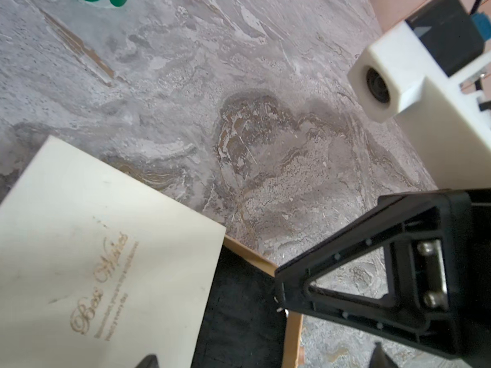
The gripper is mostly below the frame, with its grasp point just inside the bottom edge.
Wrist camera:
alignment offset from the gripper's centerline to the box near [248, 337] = 1.0 cm left, 5.3 cm down
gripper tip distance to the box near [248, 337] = 7.5 cm
